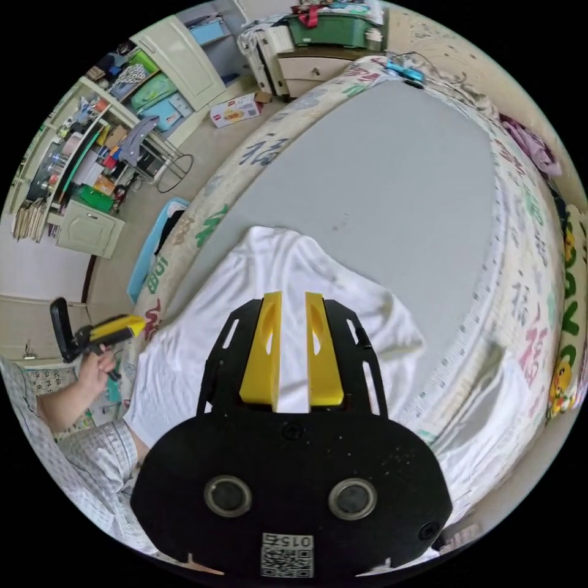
Query: How far is the spot at (x=174, y=251) from me, looking through this camera in mm?
Result: Depth: 300 millimetres.
Query: In this image, which is closer: the spot at (x=417, y=315) or the spot at (x=193, y=157)?
Result: The spot at (x=417, y=315) is closer.
Query: Is it the spot at (x=343, y=394) or the spot at (x=386, y=264) that's farther from the camera?
Result: The more distant is the spot at (x=386, y=264).
Query: Could you check if the spot at (x=281, y=277) is closer to the camera than 500 millimetres? Write 1 for yes and 0 for no.
Result: 1
Query: Compute the depth of the spot at (x=403, y=306) in camera coordinates. (Unit: mm)
Result: 198 millimetres, roughly.
